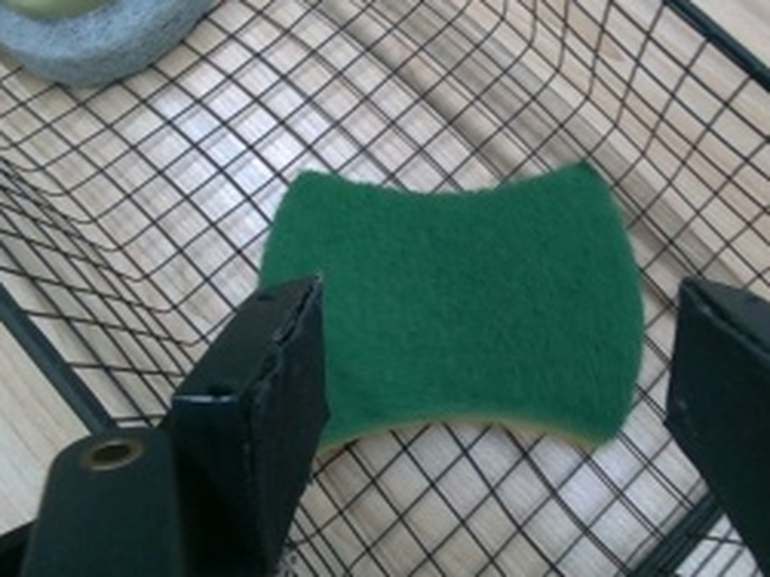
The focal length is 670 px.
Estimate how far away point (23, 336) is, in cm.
11.7
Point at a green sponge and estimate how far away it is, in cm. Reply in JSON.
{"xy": [470, 308], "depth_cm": 17.1}
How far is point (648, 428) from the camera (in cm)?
19.3
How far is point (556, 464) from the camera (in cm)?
19.0
